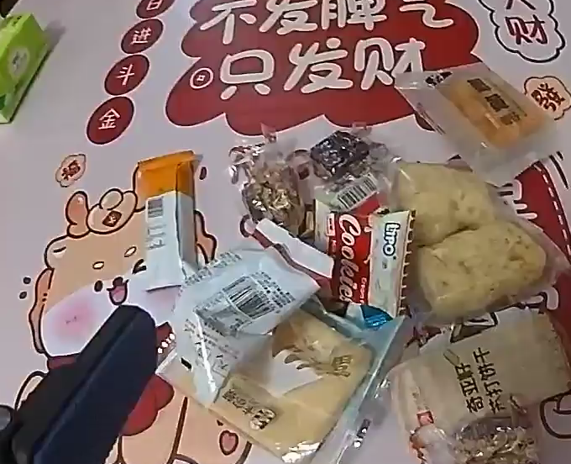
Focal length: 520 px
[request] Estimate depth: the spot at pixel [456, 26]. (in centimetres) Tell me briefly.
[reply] Around 48.8 cm.
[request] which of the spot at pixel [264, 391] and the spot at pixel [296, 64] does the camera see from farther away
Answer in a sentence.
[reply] The spot at pixel [296, 64] is farther.
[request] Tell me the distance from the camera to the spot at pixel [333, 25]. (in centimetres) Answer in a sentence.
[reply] I'd estimate 52.1 cm.
